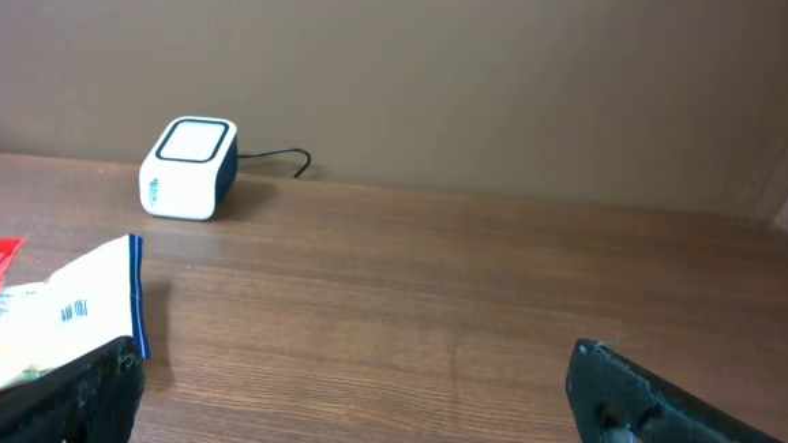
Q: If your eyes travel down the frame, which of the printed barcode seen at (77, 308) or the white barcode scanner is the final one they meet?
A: the printed barcode
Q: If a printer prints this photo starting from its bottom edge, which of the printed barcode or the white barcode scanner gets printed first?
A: the printed barcode
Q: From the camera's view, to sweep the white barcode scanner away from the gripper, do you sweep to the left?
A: yes
